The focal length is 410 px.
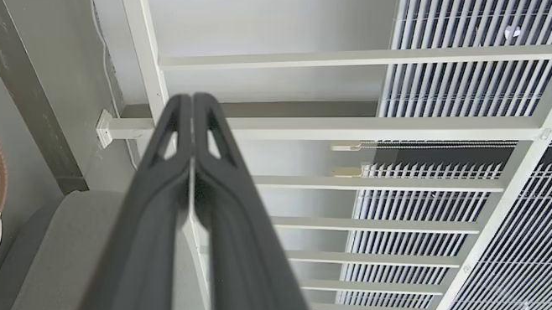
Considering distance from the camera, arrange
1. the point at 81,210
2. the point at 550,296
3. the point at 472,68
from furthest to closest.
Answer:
the point at 550,296 → the point at 472,68 → the point at 81,210

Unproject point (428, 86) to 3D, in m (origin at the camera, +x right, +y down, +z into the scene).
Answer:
(0.347, -0.165, 1.032)

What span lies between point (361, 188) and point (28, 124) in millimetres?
800

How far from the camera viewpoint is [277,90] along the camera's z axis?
118.5 cm

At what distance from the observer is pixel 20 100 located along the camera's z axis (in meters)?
0.687

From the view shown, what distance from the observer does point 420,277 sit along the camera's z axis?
1445mm

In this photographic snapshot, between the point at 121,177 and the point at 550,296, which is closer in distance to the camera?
the point at 121,177

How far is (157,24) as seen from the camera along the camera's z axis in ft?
3.344

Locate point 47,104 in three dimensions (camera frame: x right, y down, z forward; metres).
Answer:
(-0.431, -0.090, 0.704)

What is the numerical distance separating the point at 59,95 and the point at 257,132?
1.504 ft

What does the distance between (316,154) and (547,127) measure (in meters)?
0.503

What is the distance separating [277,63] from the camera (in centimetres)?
82.5

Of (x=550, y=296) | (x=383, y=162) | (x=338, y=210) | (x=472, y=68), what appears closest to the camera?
(x=472, y=68)

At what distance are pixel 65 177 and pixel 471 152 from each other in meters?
0.978

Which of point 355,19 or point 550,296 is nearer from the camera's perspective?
point 355,19

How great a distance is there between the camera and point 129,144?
118.5 centimetres

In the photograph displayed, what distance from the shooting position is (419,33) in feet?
2.953

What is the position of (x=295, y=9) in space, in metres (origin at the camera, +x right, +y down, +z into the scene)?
(0.055, -0.367, 1.022)

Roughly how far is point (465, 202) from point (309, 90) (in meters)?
0.504

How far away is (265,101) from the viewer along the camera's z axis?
121.8cm

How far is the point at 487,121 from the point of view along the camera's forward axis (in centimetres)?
100.6

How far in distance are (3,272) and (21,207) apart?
14.8cm

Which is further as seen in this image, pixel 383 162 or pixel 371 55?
pixel 383 162
